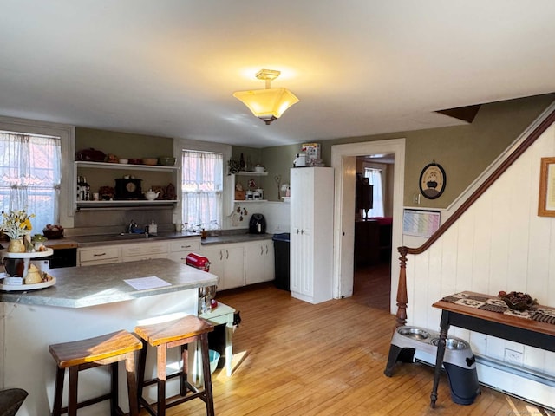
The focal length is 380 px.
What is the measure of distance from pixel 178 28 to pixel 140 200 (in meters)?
3.52

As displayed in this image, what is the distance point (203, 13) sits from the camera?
5.38 feet

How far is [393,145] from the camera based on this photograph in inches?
182

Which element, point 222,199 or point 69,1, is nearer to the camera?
point 69,1

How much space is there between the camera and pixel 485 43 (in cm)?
193

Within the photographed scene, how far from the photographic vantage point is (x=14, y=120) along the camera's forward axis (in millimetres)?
4082

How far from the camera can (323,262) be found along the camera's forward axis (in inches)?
203

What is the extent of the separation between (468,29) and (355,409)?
2.44 meters

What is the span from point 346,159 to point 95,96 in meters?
3.26

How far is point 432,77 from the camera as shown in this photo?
8.20 ft

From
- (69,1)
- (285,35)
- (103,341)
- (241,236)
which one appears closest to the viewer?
(69,1)

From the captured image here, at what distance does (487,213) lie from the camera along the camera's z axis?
9.84 feet

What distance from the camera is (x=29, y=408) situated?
2180 millimetres

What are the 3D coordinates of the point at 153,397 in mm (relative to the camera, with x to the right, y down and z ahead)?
(-878, 1346, 2682)

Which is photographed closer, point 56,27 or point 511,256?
point 56,27

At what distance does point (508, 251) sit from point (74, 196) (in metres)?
4.53

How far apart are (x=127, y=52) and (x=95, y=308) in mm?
1568

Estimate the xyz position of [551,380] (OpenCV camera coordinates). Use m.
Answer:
(1.93, 1.22, 2.67)

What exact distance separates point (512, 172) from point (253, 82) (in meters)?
2.05

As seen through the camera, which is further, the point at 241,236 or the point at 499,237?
the point at 241,236

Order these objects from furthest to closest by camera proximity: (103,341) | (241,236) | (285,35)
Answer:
1. (241,236)
2. (103,341)
3. (285,35)

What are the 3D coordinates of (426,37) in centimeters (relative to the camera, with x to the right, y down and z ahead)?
(74, -85, 187)

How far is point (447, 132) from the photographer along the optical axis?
4195 mm
